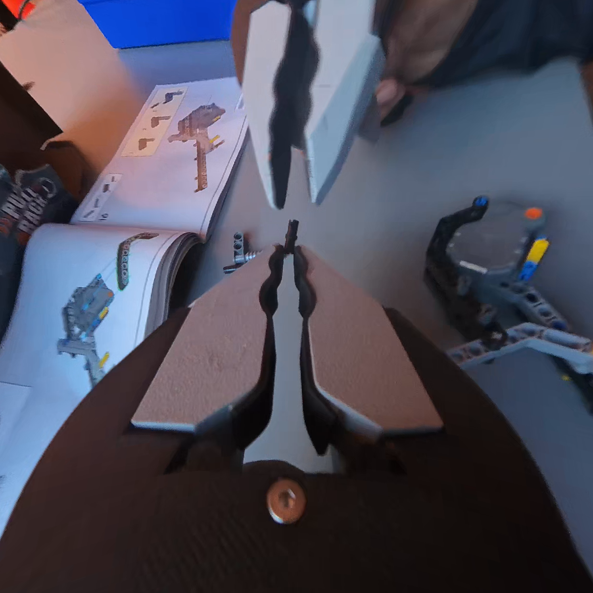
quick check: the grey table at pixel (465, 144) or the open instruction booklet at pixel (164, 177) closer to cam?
the grey table

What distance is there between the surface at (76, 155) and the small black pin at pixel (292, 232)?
25.7 centimetres

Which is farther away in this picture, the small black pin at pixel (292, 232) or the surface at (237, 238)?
the surface at (237, 238)

